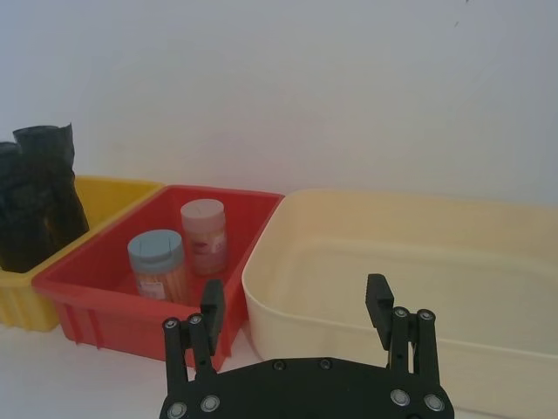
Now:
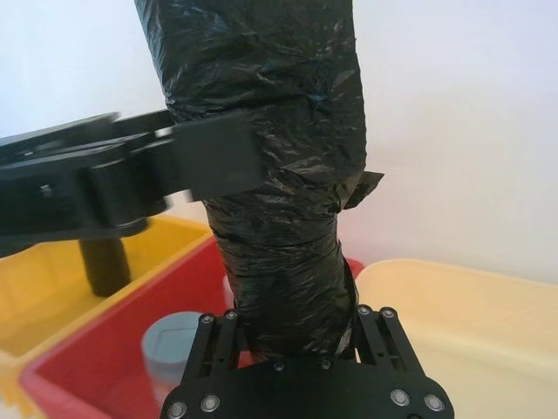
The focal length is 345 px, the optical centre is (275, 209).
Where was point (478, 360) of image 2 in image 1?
[362, 253]
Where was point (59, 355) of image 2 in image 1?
[61, 268]
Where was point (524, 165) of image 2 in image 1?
[387, 121]
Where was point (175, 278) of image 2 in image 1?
[139, 217]
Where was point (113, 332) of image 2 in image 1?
[97, 255]
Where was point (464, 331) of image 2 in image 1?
[354, 237]
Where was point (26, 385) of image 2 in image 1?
[43, 285]
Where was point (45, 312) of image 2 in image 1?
hidden
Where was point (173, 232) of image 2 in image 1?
[126, 189]
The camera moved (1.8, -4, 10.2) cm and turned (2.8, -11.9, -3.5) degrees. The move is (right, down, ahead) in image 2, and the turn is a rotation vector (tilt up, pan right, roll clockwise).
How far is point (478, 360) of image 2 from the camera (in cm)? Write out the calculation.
Match in image 1: (362, 253)
Lens distortion: small
Corrected for the turn = (362, 253) rotated by (-2.8, 11.9, 3.5) degrees = (441, 283)
Shift in y = 283 - 360 = -77 px
Pixels from centre = 283 - 209 = 74 px
Depth = (focal length * move down - pixels from centre * move ahead) / shift = (345 * (-4) - 74 * 10.2) / (-77) = (-1380 - 754.8) / (-77) = -2134.8 / (-77) = 27.7 cm
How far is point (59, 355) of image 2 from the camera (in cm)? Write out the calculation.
Match in image 1: (61, 268)
Lens distortion: small
Corrected for the turn = (61, 268) rotated by (-2.8, 11.9, 3.5) degrees = (145, 269)
Shift in x = 145 - 59 = 86 px
Pixels from centre = 145 - 275 = -130 px
Depth = (focal length * move right - pixels from centre * move ahead) / shift = (345 * 1.8 - (-130) * 10.2) / 86 = (621 - (-1326)) / 86 = 1947 / 86 = 22.6 cm
